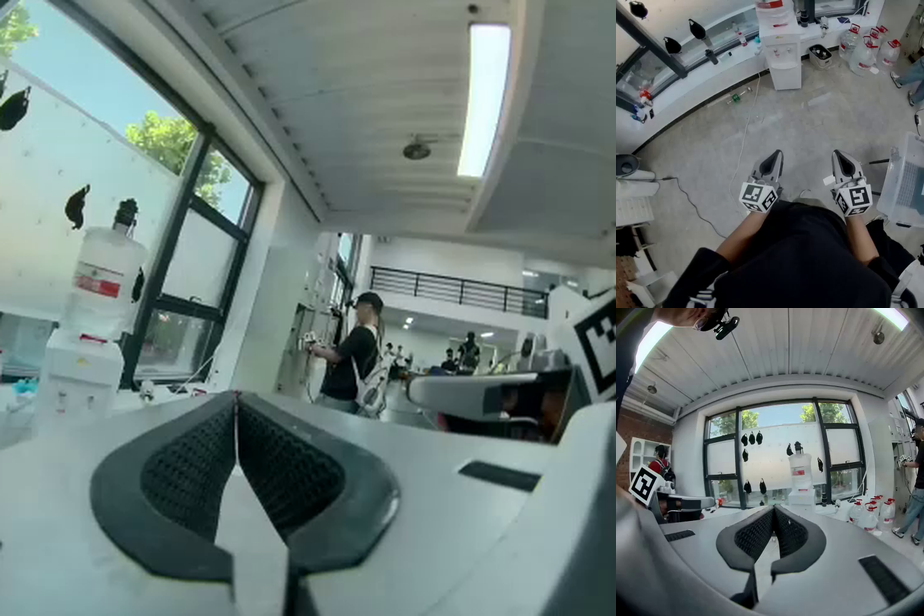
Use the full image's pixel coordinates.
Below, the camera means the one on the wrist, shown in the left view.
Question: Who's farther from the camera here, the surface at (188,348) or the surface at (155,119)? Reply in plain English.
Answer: The surface at (188,348) sits farther back.

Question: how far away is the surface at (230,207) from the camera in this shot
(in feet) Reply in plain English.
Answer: The camera is 7.2 ft from the surface at (230,207).

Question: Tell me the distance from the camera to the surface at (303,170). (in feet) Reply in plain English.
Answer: Maybe 8.3 ft.

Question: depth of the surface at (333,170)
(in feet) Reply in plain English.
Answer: It's about 8.4 ft away.

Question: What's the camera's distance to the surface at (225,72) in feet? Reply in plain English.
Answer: Its depth is about 3.9 ft.

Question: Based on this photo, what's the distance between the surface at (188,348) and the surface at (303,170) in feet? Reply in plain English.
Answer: About 7.2 ft, straight-line.

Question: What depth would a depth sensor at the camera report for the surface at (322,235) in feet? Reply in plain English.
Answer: 12.4 ft.

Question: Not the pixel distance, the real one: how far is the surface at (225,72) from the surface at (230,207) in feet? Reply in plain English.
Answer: Roughly 4.0 ft.

